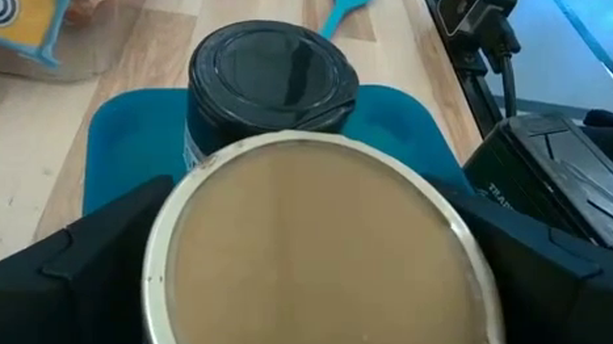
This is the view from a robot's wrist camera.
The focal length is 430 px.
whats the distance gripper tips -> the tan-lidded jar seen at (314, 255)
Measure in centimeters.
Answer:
3.5 centimeters.
